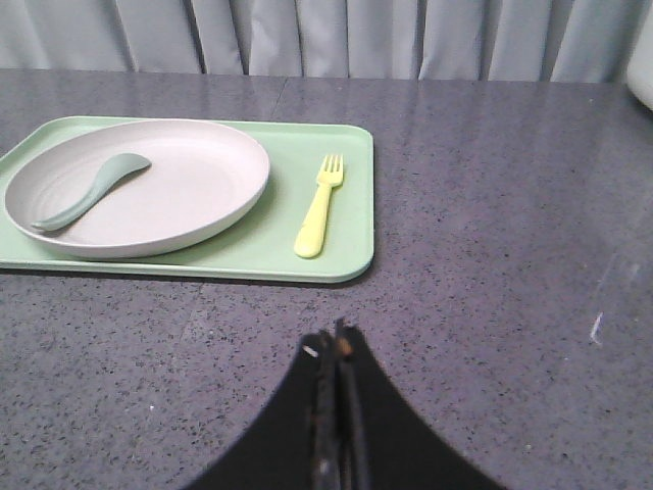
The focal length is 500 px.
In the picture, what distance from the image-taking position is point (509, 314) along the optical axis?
354 millimetres

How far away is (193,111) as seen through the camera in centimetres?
64.8

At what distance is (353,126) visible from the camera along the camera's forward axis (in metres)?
0.573

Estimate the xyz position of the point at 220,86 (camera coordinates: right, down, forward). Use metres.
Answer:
(-0.146, -0.210, 0.722)

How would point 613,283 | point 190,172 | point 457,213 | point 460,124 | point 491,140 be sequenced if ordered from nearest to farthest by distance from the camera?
point 613,283, point 457,213, point 190,172, point 491,140, point 460,124

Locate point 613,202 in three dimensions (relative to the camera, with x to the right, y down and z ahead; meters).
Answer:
(0.268, -0.028, 0.468)

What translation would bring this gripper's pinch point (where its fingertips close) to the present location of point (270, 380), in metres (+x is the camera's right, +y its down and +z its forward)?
(-0.035, 0.059, 0.194)

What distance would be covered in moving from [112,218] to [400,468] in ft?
1.401

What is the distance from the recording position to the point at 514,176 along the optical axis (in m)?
0.510

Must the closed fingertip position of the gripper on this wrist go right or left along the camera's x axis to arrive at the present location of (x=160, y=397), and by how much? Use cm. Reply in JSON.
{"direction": "left", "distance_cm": 9.9}

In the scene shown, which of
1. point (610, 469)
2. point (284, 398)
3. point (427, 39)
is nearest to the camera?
point (284, 398)

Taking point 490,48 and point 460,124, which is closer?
point 460,124

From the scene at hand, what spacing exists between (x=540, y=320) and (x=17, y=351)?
0.350 m

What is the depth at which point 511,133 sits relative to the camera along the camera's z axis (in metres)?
0.592

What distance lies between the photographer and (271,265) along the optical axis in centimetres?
39.3

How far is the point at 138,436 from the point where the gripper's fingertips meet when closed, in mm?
211

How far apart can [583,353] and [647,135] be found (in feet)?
1.254

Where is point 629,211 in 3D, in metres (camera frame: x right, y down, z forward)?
(0.276, -0.019, 0.457)

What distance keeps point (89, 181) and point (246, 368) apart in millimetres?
282

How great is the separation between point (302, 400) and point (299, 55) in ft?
2.367

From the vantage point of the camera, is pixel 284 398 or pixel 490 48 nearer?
pixel 284 398

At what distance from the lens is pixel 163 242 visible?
1.225 feet

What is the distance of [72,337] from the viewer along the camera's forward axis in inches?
13.36

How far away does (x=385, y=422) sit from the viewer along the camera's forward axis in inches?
3.00

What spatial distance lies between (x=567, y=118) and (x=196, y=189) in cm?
45.6

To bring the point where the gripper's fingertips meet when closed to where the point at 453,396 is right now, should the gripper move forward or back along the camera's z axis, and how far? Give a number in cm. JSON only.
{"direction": "forward", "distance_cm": 18.3}

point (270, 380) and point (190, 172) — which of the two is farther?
point (190, 172)
